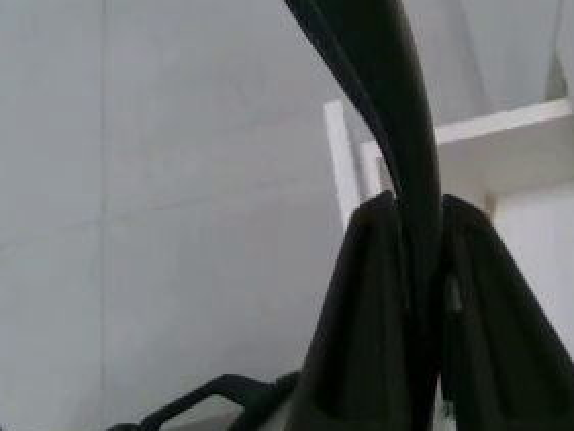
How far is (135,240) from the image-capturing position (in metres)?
1.28

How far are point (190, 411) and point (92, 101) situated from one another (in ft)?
2.54

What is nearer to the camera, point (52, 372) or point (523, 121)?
point (523, 121)

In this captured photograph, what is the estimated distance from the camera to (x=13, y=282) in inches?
52.95

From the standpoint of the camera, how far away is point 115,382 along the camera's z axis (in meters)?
1.20

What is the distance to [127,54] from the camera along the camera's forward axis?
1450 mm

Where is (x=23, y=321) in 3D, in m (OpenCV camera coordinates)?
(-0.487, 0.201, 1.304)

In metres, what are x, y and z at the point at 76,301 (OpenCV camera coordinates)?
(-0.384, 0.161, 1.280)

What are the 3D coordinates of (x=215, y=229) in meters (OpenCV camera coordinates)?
(-0.126, 0.028, 1.232)

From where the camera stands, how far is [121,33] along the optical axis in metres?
1.48

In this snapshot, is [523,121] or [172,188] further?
[172,188]

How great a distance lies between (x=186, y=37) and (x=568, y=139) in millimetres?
977

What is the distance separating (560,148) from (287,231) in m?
0.63

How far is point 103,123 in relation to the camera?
1406 millimetres

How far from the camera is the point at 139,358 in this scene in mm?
1195

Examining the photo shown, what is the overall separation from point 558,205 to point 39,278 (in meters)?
1.01

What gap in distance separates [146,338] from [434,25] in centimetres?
76.2

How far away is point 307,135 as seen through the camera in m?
1.23

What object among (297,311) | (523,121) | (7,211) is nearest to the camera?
(523,121)

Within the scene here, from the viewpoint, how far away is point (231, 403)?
888 millimetres

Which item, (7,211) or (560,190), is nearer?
(560,190)

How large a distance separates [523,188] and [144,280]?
77.2 centimetres

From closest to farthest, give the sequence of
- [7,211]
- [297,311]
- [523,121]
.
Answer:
[523,121]
[297,311]
[7,211]
